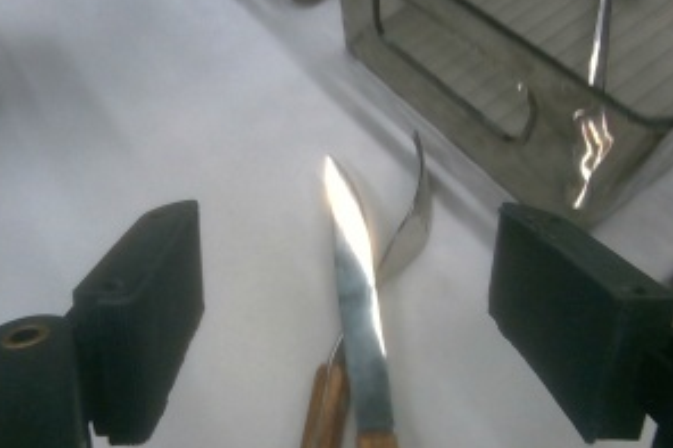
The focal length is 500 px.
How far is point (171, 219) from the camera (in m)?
0.09
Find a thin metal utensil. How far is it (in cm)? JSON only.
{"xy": [330, 387], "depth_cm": 17.0}
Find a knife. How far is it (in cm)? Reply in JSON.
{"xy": [378, 446], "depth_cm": 15.8}
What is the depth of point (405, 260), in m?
0.20
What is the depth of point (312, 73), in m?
0.26
